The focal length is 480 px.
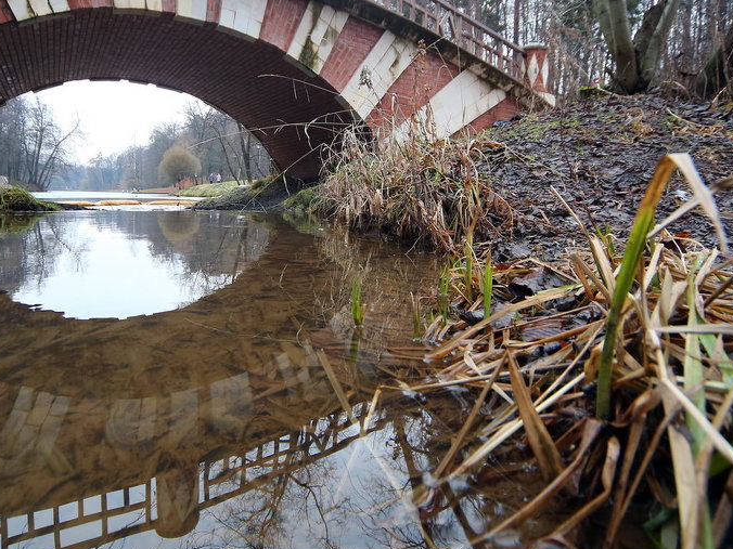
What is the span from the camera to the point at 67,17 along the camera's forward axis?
5021mm

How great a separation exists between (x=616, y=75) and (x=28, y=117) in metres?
39.9

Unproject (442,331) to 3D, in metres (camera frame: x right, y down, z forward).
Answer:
(0.20, 0.15, 1.35)

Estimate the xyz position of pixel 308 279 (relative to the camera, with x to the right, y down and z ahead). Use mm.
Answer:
(-262, 13, 2070)

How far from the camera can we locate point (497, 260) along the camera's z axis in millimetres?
2144

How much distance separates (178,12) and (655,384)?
6.46 meters

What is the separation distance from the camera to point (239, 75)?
7.54 metres

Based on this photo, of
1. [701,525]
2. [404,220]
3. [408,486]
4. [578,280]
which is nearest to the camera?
[701,525]

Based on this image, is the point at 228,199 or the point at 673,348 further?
the point at 228,199

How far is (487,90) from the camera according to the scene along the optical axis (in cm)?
824

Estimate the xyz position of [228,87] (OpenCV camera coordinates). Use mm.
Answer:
(-2526, -3407, 8194)

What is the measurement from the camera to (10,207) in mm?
6056

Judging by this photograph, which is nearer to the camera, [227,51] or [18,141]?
[227,51]

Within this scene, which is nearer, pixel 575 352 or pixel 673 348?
pixel 673 348

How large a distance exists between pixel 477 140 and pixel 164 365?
14.0 feet

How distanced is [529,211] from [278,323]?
190 centimetres

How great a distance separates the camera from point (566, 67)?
872 cm

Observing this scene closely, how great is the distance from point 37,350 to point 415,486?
3.18 feet

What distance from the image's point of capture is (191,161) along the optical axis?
30.5 m

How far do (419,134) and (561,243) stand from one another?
1528 millimetres

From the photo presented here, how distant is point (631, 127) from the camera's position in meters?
4.08

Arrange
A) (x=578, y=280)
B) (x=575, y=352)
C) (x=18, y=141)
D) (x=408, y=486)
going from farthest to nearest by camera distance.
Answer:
(x=18, y=141) → (x=578, y=280) → (x=575, y=352) → (x=408, y=486)

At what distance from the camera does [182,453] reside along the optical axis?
77cm
